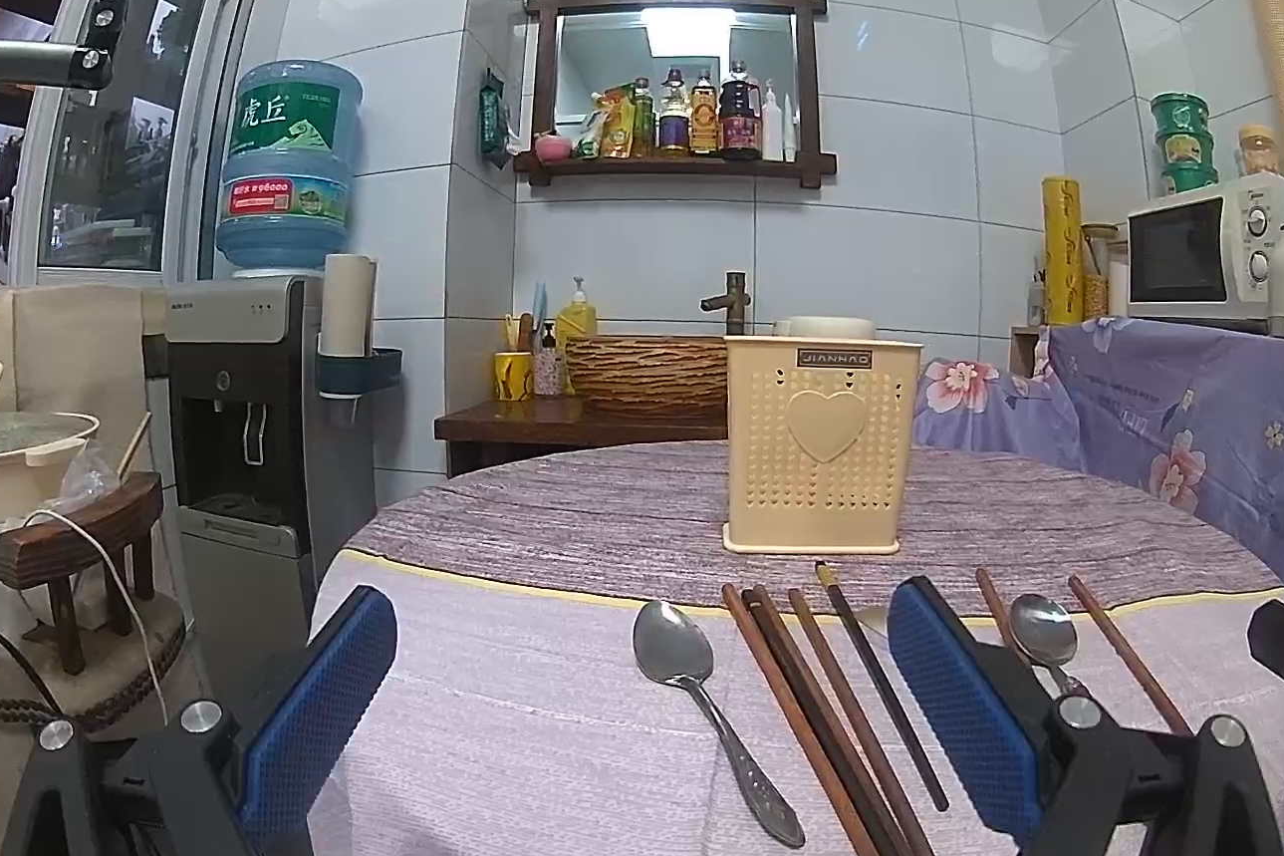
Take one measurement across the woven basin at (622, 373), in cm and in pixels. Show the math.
True span: about 13.0 cm
Edge pixels: (645, 411), (646, 337)
Span in pixels = sqrt((646 - 645)^2 + (411 - 337)^2) = 74 px
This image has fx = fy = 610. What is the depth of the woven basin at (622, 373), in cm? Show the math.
Distance from the camera = focal length * true span / span in pixels = 610 * 13.0 / 74 = 107.2 cm
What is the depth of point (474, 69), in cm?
109.6
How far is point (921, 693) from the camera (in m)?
0.092
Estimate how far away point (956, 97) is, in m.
1.305
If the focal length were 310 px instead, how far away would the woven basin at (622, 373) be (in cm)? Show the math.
Distance from the camera = focal length * true span / span in pixels = 310 * 13.0 / 74 = 54.5 cm
